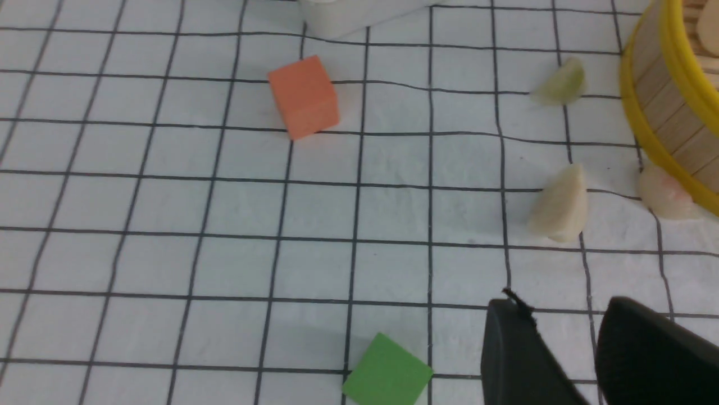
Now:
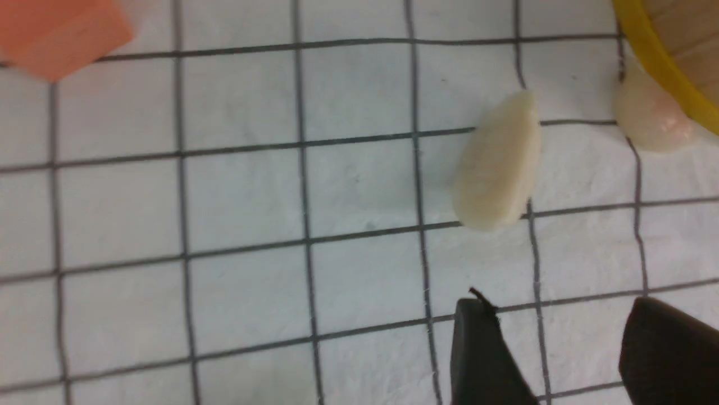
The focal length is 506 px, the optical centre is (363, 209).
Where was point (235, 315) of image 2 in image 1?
[379, 282]
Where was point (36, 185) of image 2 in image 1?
[276, 190]
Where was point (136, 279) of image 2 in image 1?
[321, 251]
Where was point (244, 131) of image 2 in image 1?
[396, 176]
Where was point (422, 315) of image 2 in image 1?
hidden
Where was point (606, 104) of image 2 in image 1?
[632, 186]
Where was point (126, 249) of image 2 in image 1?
[318, 233]
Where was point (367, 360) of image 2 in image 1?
[465, 326]
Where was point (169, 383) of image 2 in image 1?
[333, 314]
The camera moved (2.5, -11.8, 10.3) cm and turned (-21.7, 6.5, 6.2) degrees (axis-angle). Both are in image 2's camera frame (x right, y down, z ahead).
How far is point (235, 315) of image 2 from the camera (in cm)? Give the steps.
Same point in image 1: (379, 282)
Lens distortion: small
With the camera's turn undone = (379, 282) rotated by (21.7, -6.5, -6.2) degrees = (318, 89)
Disparity in y = 89 − 315 = -226 px
Pixels from centre = 89 − 209 = -120 px
Depth = (focal length × move down − pixels from centre × move ahead) ÷ disparity = (506 × (-11.8) − (-120) × 10.3) ÷ (-226) = (-5970.8 − (-1236)) ÷ (-226) = -4734.8 ÷ (-226) = 21.0 cm
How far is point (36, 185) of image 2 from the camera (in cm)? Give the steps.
Same point in image 1: (276, 190)
Lens distortion: small
With the camera's turn undone = (276, 190) rotated by (21.7, -6.5, -6.2) degrees = (191, -3)
Disparity in y = -3 − 185 = -188 px
Pixels from centre = -3 − 209 = -212 px
Depth = (focal length × move down − pixels from centre × move ahead) ÷ disparity = (506 × (-11.8) − (-212) × 10.3) ÷ (-188) = (-5970.8 − (-2183.6)) ÷ (-188) = -3787.2 ÷ (-188) = 20.1 cm
